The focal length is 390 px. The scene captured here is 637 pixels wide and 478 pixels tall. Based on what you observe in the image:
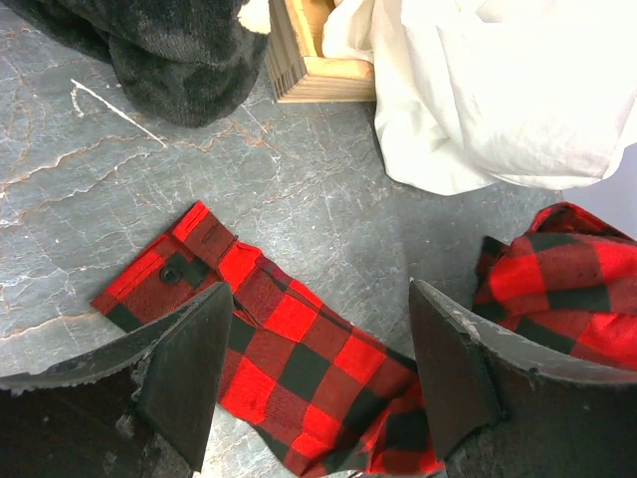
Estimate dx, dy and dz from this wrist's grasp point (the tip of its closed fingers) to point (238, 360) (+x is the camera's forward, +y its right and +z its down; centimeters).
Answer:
(13.4, -6.1, 7.0)

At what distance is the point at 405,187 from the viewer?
0.437 m

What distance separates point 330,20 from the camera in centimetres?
35.5

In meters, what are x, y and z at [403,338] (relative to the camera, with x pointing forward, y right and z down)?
(0.396, 0.080, 0.102)

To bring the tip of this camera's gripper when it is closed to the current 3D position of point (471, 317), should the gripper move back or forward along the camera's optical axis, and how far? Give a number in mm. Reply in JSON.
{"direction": "back", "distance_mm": 45}

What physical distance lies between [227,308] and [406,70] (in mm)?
285

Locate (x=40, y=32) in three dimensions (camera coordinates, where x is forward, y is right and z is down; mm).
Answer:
(244, -181, -131)

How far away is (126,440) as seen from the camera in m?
0.070

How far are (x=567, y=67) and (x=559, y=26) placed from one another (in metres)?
0.028

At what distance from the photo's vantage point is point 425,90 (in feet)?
1.112

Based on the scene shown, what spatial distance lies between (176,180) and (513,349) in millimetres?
257

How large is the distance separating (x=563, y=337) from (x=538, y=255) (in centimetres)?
7.7

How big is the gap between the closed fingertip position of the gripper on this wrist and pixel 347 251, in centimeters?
22.3

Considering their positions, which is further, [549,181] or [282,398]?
[549,181]

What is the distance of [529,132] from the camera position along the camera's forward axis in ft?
1.024

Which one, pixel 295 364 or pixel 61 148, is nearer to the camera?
pixel 61 148

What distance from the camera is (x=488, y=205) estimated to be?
543 mm

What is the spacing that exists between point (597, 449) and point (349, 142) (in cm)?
36.7

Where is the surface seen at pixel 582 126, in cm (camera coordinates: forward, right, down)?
(28.1, 18.9, -8.1)

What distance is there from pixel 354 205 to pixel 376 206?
31 millimetres

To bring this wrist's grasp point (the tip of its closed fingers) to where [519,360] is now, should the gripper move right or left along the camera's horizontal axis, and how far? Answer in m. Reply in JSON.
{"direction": "right", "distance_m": 0.040}

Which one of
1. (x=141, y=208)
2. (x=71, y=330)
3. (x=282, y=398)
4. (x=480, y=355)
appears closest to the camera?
(x=480, y=355)

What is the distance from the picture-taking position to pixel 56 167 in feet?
0.780

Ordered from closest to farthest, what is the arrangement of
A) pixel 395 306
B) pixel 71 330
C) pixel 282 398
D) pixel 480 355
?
pixel 480 355 → pixel 71 330 → pixel 282 398 → pixel 395 306

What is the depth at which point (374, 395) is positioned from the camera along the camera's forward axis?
0.355m

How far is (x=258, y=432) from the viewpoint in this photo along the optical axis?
0.287 metres

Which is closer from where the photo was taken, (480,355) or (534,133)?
(480,355)
